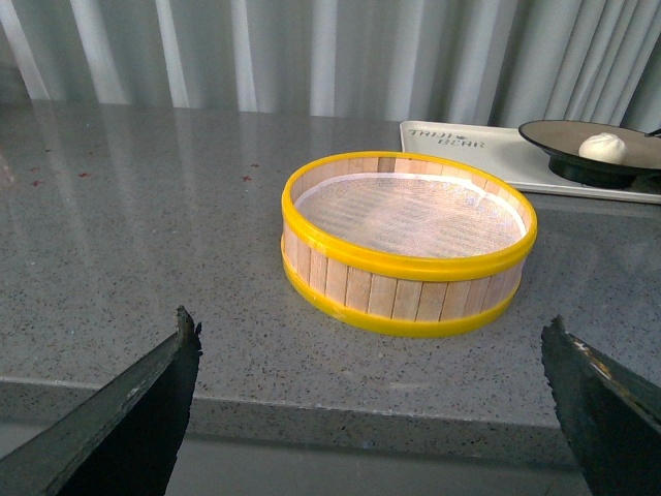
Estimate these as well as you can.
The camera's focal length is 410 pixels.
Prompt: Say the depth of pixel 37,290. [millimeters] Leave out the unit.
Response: 327

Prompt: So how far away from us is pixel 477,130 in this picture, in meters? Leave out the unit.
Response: 0.769

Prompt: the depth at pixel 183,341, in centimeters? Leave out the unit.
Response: 8.9

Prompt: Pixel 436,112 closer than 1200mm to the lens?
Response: Yes

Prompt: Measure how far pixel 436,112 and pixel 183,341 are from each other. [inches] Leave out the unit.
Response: 32.3

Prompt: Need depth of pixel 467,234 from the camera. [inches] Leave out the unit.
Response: 15.0

